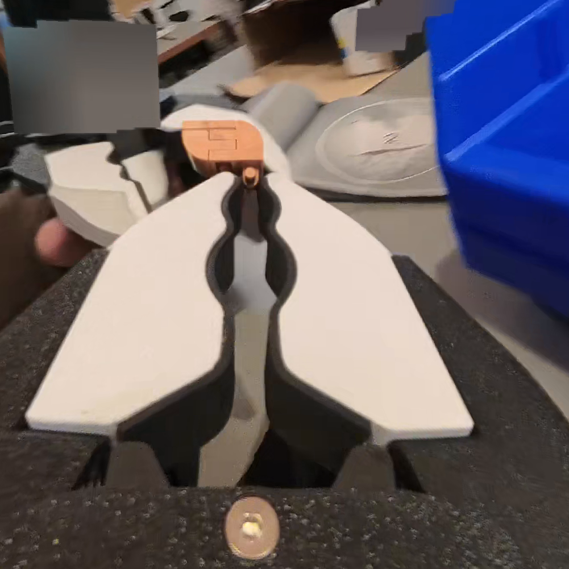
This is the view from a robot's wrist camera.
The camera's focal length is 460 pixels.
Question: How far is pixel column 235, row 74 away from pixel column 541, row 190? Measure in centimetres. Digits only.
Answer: 59.5

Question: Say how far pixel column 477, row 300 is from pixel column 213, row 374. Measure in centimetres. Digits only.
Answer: 16.7

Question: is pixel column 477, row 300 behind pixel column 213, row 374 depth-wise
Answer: yep

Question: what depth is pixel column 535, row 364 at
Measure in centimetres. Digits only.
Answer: 18.3

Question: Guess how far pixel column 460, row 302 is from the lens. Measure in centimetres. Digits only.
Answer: 21.4

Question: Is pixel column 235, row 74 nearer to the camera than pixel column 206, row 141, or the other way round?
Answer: pixel column 206, row 141

